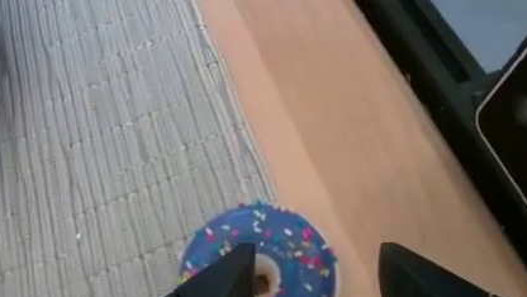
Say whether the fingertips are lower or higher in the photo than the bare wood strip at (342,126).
lower
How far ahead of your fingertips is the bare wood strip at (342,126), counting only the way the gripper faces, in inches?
2.7
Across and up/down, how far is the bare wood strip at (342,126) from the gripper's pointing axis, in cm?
right: 1.4 / up: 2.4
